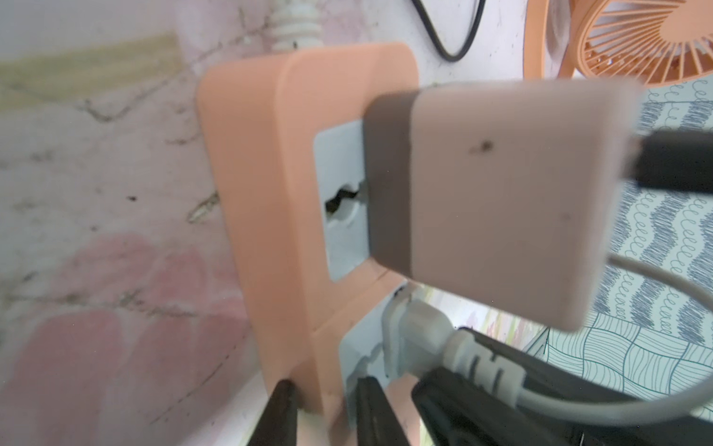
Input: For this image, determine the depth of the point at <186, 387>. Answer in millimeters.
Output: 85 mm from the camera.
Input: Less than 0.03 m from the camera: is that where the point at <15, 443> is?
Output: no
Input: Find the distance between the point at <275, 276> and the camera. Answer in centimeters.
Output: 7.5 cm from the camera.
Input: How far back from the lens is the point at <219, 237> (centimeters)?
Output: Estimated at 8.3 cm.
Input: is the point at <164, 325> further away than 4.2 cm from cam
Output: yes
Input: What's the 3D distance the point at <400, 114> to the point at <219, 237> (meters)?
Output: I get 0.055 m.
